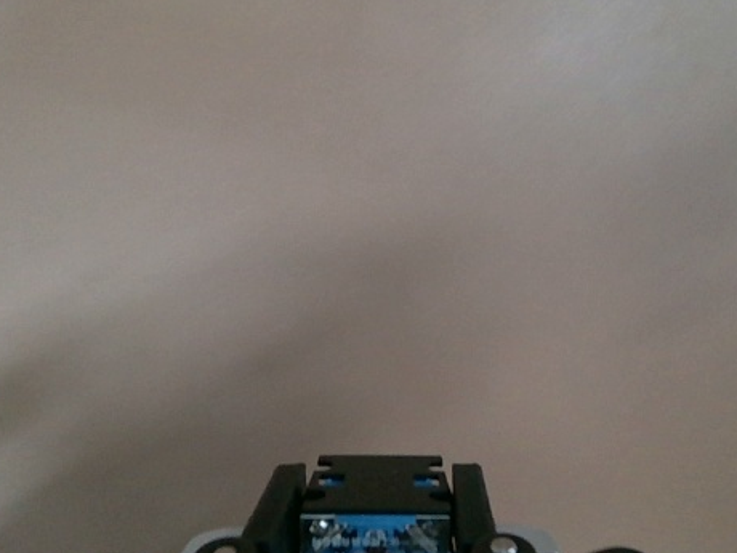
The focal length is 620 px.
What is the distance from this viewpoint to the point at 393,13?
354 mm

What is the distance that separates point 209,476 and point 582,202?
0.977 ft

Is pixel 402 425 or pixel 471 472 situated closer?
pixel 471 472

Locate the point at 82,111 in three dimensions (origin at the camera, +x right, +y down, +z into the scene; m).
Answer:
(-0.172, -0.100, 0.386)

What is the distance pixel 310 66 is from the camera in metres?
0.365

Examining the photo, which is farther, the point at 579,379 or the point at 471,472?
the point at 579,379

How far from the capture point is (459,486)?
0.469 feet

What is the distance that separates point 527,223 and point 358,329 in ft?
0.404

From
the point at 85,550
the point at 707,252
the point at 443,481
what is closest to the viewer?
the point at 443,481

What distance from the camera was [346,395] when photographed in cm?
40.0

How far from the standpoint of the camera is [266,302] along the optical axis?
395mm

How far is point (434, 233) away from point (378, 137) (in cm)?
6.6

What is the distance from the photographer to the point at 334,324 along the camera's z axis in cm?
39.2

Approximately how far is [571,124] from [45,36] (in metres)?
0.315

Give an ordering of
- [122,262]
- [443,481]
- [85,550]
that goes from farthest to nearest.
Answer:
[85,550]
[122,262]
[443,481]

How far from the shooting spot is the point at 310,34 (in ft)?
1.185

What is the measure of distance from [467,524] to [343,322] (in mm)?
268

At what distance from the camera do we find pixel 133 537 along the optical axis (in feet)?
1.423

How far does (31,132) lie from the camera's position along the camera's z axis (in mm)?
392

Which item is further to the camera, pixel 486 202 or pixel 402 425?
pixel 402 425

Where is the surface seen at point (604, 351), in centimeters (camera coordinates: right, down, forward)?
(14.7, 4.7, 37.6)

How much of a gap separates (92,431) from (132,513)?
0.062m

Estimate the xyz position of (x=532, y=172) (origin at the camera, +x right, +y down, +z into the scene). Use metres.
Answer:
(0.098, -0.062, 0.361)
